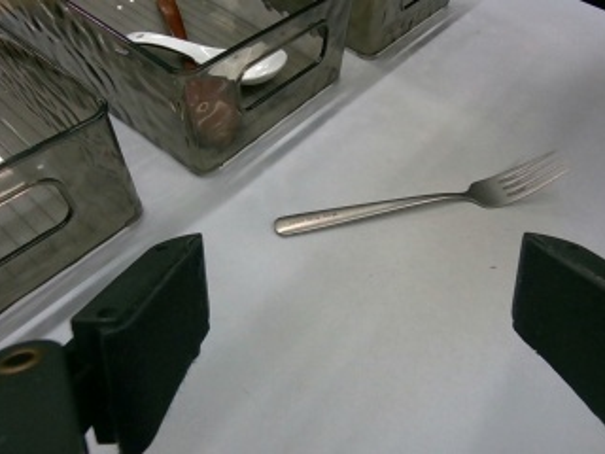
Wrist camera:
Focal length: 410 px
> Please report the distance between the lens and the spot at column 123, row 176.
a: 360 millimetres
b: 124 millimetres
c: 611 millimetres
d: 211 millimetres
d: 211 millimetres
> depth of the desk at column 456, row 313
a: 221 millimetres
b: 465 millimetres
a: 221 millimetres
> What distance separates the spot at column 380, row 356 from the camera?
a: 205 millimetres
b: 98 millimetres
a: 205 millimetres
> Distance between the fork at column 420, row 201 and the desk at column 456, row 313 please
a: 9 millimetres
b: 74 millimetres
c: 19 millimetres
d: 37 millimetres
b: 74 millimetres
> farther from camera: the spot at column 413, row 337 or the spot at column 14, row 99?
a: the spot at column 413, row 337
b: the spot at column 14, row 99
b: the spot at column 14, row 99
